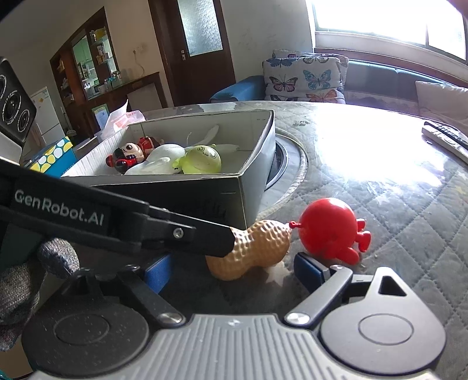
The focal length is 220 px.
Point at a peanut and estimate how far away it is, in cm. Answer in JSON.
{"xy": [254, 248], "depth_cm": 15.3}
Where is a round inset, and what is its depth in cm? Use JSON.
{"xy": [290, 167], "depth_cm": 29.0}
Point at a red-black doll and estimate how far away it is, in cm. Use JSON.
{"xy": [129, 153], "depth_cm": 30.3}
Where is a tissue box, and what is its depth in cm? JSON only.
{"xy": [53, 153], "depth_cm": 35.7}
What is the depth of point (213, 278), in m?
0.179
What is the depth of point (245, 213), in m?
0.181
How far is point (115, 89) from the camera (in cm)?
173.0
